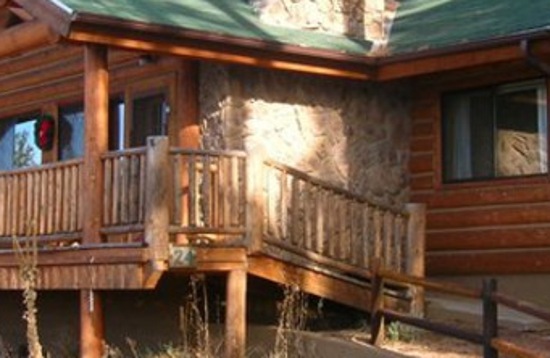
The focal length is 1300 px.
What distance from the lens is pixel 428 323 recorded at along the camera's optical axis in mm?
12062

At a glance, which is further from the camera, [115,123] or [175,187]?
[115,123]

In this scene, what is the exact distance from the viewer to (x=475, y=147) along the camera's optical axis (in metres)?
16.2

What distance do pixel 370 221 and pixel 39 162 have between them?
6490mm

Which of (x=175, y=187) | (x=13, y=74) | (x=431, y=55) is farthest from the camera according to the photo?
(x=13, y=74)

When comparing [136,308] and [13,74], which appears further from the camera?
[13,74]

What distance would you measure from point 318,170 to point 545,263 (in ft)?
9.41

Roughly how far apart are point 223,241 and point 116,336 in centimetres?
364

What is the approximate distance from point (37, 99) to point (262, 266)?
6700 millimetres

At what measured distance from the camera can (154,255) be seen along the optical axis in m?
12.4

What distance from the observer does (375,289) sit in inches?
515

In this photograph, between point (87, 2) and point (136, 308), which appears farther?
point (136, 308)

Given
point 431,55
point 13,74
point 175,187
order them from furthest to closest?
1. point 13,74
2. point 431,55
3. point 175,187

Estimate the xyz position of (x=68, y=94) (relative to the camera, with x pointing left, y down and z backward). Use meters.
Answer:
(2.83, -1.16, -17.81)

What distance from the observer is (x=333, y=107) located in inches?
617

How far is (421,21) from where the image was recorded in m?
17.2

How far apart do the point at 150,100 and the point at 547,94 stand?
16.0ft

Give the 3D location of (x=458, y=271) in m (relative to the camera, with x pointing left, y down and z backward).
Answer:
(-2.28, 1.15, -16.14)

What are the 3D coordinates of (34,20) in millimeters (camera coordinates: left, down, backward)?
(2569, -1698, -13833)

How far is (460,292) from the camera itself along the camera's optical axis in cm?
1172

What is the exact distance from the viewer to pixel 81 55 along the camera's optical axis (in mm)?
17553

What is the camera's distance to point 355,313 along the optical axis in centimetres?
1470

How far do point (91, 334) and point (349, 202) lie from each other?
3.01 meters
